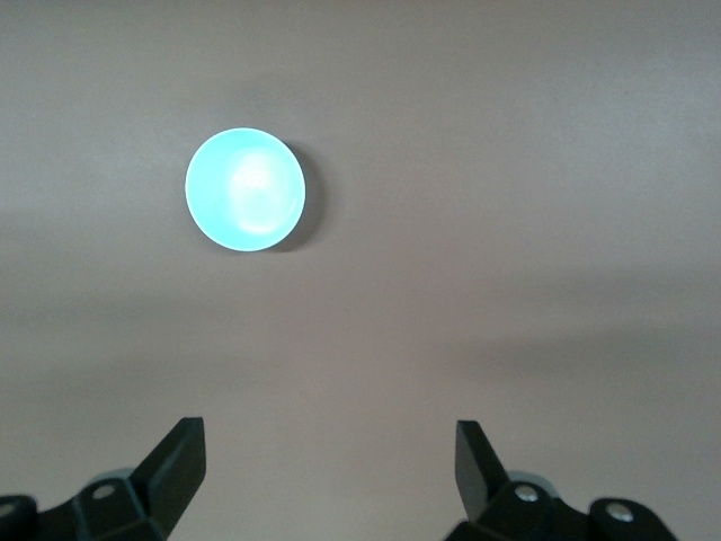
1. Does the blue bowl fit in 3 in of space side to side?
nope
